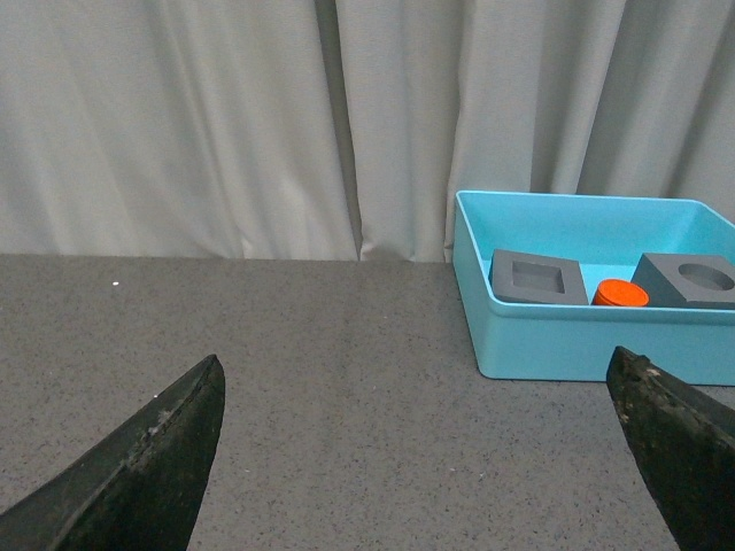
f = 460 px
distance from camera to the box at (521, 341) - 42cm.
left/right shift for the box at (521, 341) - Right by 13cm.
